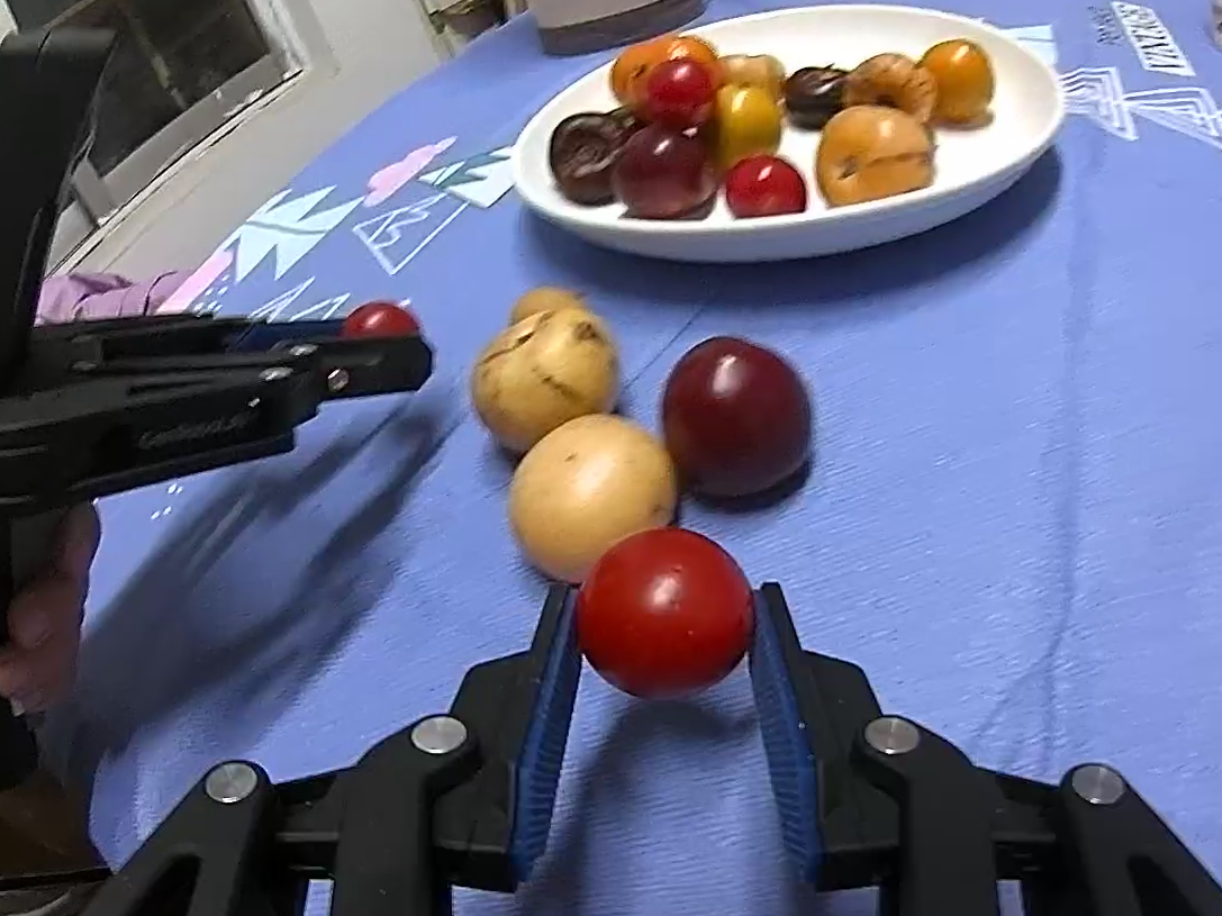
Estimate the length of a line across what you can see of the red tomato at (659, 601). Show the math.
Real size ≈ 2.8 cm
Opposite edges: (637, 533), (690, 692)
Size in pixels = sqrt((690 - 637)^2 + (692 - 533)^2) = 168 px
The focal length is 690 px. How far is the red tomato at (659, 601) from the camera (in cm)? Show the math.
Distance from the camera = focal length * real size / size in pixels = 690 * 2.8 / 168 = 11.5 cm
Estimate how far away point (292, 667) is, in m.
0.181
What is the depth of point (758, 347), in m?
0.172
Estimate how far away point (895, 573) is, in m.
0.157
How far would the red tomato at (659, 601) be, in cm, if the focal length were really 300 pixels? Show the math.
Distance from the camera = focal length * real size / size in pixels = 300 * 2.8 / 168 = 5.0 cm
